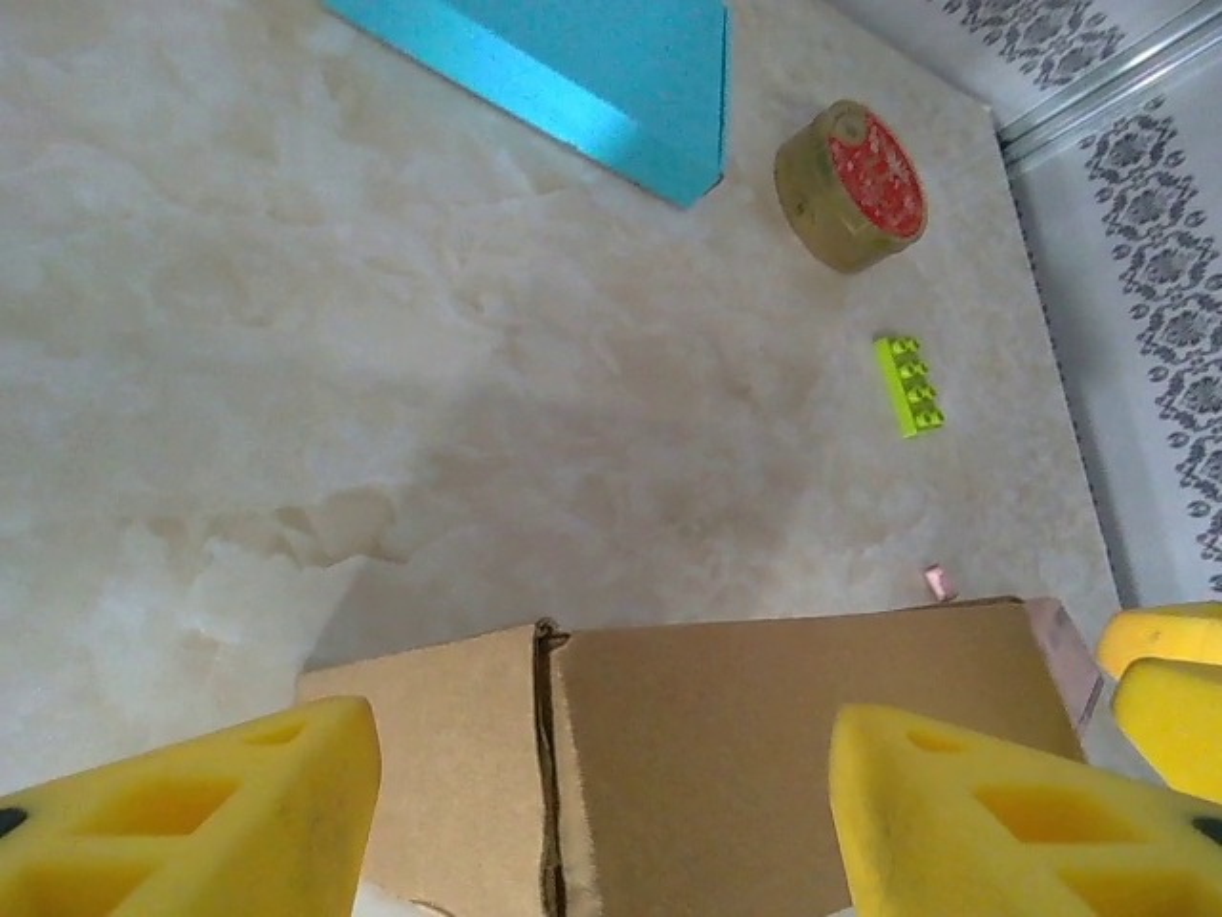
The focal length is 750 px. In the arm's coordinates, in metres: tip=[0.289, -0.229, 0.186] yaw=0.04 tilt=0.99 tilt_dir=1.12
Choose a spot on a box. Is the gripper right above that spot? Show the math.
Box: pixel (625, 772)
Where the gripper would land: (263, 745)
Offset right in the picture: about 0.018 m
Offset up in the picture: about -0.004 m
Picture right, in the arm's axes = (cos(yaw), sin(yaw)) = (cos(0.04), sin(0.04)) = (0.999, 0.040)
Picture up, in the arm's axes = (-sin(yaw), cos(yaw)) = (-0.040, 0.999)
Move = offset right * picture right + offset up * picture up = 0.018 * (0.999, 0.040) + (-0.004) * (-0.040, 0.999) = (0.018, -0.003) m
New position = tip + move = (0.289, -0.229) + (0.018, -0.003) = (0.307, -0.232) m
Distance to move = sqrt(0.018^2 + (-0.003)^2) = 0.018 m
Lined up (within 0.02 m)? 0.018 < 0.02, so yes
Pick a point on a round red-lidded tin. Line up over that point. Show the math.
Round red-lidded tin: pixel (850, 190)
Where the gripper would land: (263, 745)
Offset right in the picture: about 0.258 m
Offset up in the picture: about 0.305 m
Picture right, in the arm's axes = (cos(yaw), sin(yaw)) = (cos(0.04), sin(0.04)) = (0.999, 0.040)
Picture up, in the arm's axes = (-sin(yaw), cos(yaw)) = (-0.040, 0.999)
Move = offset right * picture right + offset up * picture up = 0.258 * (0.999, 0.040) + 0.305 * (-0.040, 0.999) = (0.246, 0.315) m
New position = tip + move = (0.289, -0.229) + (0.246, 0.315) = (0.535, 0.086) m
Distance to move = sqrt(0.246^2 + 0.315^2) = 0.400 m
Lined up before moving (within 0.02 m)? 0.400 >= 0.02, so no
